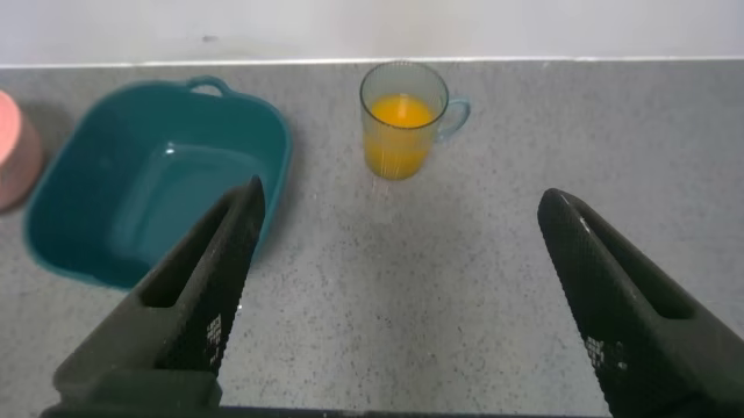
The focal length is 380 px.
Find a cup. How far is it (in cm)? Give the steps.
Pixel: (403, 93)
Edges: (364, 150), (438, 76)
Size in pixels = √((438 - 364)² + (150 - 76)²) = 105 px
True size ≈ 10.5 cm
Depth = focal length × true size / size in pixels = 380 × 10.5 / 105 = 38.0 cm
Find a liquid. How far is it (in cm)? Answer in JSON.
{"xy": [396, 146], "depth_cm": 37.3}
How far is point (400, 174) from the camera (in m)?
0.427
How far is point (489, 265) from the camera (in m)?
0.402
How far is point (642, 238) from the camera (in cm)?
42.0
